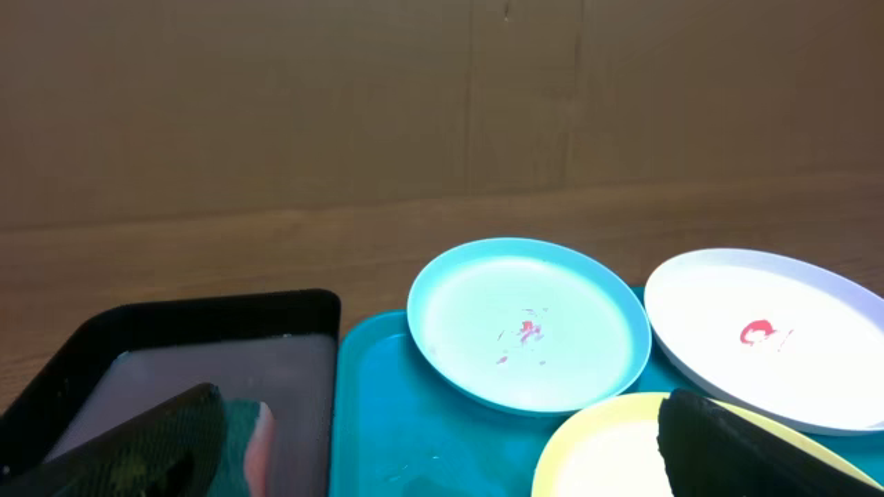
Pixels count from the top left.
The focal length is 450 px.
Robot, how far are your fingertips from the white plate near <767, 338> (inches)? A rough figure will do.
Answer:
14 inches
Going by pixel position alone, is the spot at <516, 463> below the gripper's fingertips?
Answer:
yes
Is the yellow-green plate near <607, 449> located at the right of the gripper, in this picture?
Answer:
yes
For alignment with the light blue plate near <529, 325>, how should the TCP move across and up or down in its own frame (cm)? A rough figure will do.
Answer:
7 centimetres to the right and 14 centimetres down
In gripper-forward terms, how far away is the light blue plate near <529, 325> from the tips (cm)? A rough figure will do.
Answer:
23 centimetres
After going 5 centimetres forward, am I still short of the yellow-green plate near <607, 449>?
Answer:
yes
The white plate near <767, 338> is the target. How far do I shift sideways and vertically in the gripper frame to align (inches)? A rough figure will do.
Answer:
10 inches to the right and 6 inches down
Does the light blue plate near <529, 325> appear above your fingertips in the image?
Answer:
yes
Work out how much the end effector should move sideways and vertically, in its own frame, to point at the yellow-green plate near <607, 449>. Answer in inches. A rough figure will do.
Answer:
4 inches to the right and 6 inches down
